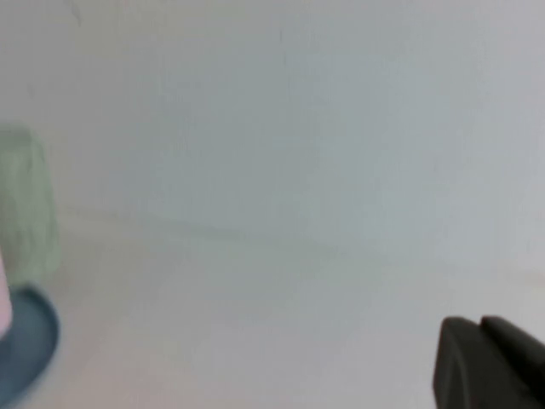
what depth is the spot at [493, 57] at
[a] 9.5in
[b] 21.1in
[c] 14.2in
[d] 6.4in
b
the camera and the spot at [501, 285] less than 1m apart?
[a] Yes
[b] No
a
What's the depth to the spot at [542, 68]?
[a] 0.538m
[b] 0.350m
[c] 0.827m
a
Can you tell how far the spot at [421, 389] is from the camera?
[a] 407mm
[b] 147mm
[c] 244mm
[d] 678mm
a
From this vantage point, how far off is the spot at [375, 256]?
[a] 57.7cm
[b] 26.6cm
a
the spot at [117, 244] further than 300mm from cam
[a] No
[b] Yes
b
